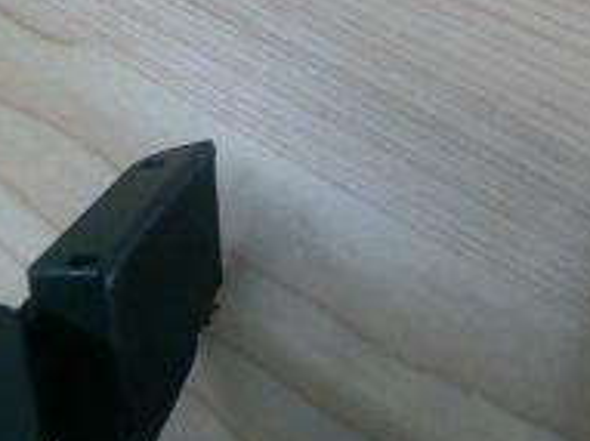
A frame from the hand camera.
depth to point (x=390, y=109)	11.9 centimeters.
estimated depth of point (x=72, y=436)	7.1 centimeters.
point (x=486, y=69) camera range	12.0 centimeters.
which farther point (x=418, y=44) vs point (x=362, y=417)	Point (x=418, y=44).
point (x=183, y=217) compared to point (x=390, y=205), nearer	Point (x=183, y=217).
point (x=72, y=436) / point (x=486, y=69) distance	9.0 centimeters.
